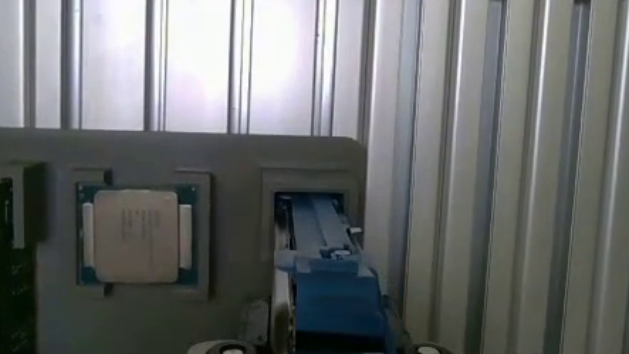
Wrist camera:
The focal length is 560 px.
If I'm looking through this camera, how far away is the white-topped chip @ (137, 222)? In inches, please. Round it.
10
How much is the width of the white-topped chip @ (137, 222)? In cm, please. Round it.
4
